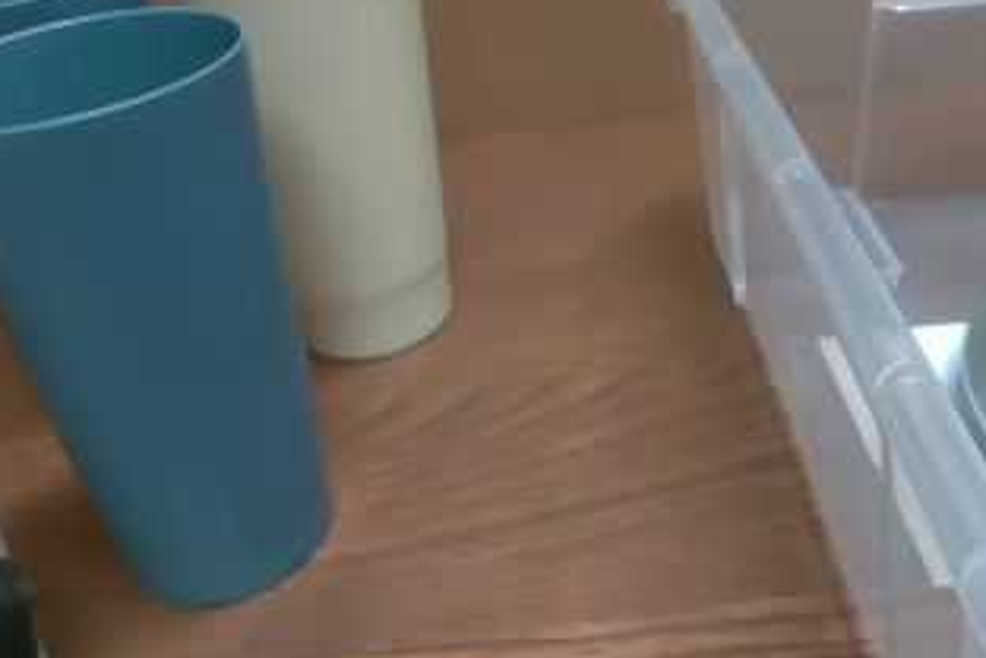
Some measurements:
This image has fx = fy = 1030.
[request] Quick one: is the blue cup at 77,131 under 10 centimeters wide?
[reply] Yes
[request] How far does the blue cup at 77,131 extend at its longest? Roughly is fine.
[reply] 18 centimeters
